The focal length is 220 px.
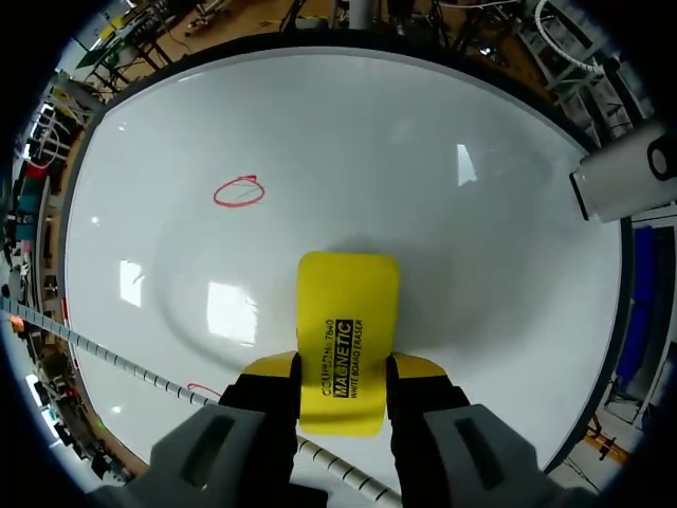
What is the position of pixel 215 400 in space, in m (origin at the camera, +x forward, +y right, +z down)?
(0.129, -0.103, 0.113)

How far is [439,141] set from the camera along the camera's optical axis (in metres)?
0.131

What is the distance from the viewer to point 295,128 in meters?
0.133

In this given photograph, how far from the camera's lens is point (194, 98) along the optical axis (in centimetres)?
13.5

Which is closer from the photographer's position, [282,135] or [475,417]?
[475,417]

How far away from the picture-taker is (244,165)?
133mm

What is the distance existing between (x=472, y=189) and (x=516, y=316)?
102 millimetres

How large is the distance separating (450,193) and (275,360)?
0.141 m

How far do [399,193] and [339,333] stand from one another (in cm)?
9.0

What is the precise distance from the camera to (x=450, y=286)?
0.427ft

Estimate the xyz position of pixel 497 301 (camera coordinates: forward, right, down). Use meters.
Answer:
(0.129, 0.109, 0.030)

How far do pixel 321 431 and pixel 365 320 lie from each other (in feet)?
0.221

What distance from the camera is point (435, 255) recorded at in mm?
131

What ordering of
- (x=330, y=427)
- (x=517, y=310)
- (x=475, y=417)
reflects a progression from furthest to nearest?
(x=517, y=310), (x=330, y=427), (x=475, y=417)

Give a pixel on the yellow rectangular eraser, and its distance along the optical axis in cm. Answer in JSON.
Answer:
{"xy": [348, 339], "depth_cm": 9.8}

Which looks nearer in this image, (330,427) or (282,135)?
(330,427)

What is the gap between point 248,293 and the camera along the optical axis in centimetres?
13.2

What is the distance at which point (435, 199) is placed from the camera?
0.430 ft
